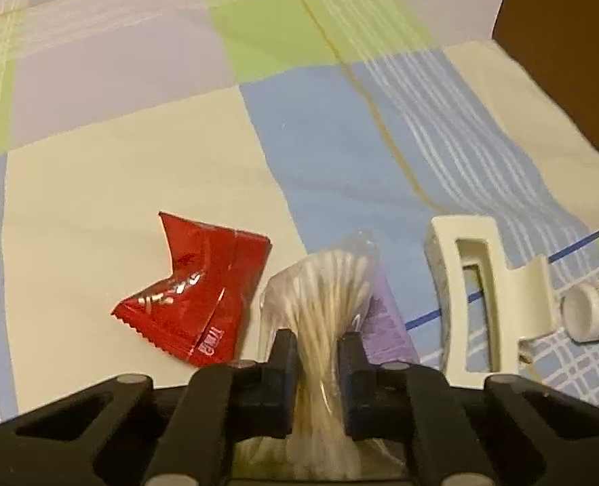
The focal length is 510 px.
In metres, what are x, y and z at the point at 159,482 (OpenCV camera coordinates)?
(-0.019, 0.033, 0.061)

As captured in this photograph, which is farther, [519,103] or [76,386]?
[519,103]

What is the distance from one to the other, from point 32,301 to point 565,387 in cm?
24.3

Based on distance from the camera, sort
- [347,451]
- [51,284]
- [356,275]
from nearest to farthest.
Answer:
[347,451]
[356,275]
[51,284]

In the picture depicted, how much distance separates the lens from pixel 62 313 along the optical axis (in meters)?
0.21

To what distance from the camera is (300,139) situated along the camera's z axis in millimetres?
267

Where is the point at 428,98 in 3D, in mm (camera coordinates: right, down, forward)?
(78, -88, 291)

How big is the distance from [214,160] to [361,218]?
0.265 ft

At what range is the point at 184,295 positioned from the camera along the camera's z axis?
190mm

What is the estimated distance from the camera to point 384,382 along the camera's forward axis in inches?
4.27

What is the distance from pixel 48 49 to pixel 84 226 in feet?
0.53

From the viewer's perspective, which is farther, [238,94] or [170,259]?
[238,94]

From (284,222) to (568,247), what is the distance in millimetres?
147

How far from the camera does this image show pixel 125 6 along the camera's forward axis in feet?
1.10

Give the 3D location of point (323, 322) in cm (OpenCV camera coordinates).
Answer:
(0.7, 2.5, 15.9)

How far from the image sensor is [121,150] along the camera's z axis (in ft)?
0.84

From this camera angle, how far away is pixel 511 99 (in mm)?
296

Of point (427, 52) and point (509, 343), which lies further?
point (427, 52)

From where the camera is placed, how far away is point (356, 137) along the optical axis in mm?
269

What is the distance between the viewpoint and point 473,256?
20.8cm

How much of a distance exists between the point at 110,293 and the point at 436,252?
0.473ft

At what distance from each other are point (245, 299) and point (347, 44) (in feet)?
0.65

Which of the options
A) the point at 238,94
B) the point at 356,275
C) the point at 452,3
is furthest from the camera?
the point at 452,3
